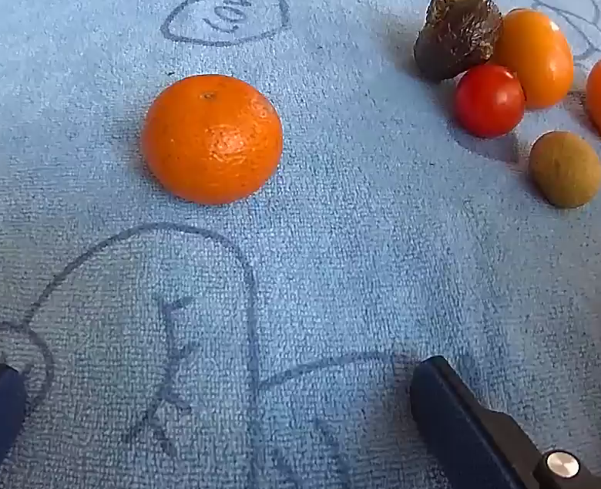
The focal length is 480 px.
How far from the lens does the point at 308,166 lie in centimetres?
14.8

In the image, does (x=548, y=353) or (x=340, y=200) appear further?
(x=340, y=200)

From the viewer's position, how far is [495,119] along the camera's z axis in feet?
0.51

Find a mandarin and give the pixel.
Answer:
(213, 139)

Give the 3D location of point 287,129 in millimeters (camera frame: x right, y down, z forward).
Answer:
(-4, -38, 156)

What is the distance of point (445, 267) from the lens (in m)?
0.13

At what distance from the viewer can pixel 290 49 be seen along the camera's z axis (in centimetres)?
18.3

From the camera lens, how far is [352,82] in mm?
173

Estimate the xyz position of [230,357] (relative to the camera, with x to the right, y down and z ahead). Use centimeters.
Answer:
(-1.6, 2.7, 11.1)

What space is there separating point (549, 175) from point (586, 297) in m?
0.04

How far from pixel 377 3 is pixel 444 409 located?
19.1 centimetres

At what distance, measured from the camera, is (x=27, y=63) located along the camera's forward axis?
0.549ft

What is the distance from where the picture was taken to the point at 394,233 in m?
0.14

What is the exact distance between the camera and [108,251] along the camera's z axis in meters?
0.12

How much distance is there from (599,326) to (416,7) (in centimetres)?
16.9

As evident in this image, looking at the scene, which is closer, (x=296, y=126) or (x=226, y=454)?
(x=226, y=454)

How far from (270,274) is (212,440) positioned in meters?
0.05

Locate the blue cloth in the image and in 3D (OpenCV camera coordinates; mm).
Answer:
(68,70), at (-92, -71, 166)

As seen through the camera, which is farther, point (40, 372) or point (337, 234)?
point (337, 234)
